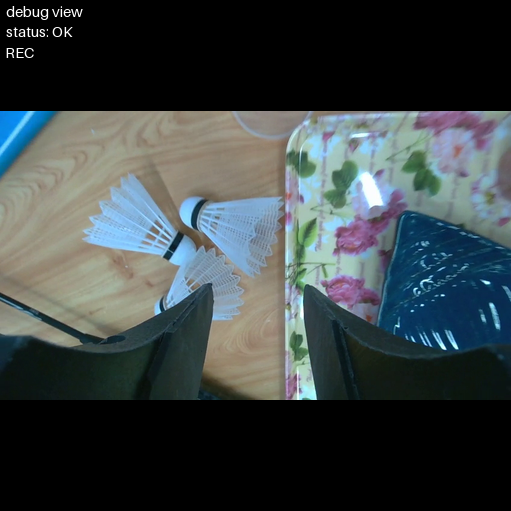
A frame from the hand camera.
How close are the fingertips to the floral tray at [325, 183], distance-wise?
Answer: 111 mm
